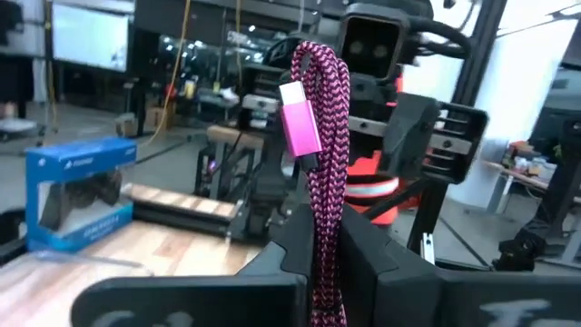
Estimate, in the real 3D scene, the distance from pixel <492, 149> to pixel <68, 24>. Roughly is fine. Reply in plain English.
The Euclidean distance from pixel <492, 149> to pixel <68, 24> measures 597 centimetres.

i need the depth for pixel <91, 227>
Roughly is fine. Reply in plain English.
The camera is separated from pixel <91, 227> by 55 centimetres.

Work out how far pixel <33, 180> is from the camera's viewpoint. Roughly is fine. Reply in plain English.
The depth at pixel <33, 180> is 46 centimetres.

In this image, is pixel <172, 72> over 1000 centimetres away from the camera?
No

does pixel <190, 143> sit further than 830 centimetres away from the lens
No

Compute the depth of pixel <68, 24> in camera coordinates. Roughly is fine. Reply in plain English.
From where the picture was taken, pixel <68, 24> is about 401 centimetres away.

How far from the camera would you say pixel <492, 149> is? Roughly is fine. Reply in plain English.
The image puts pixel <492, 149> at a depth of 382 centimetres.

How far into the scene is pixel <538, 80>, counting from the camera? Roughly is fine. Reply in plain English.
Pixel <538, 80> is at a depth of 358 centimetres.

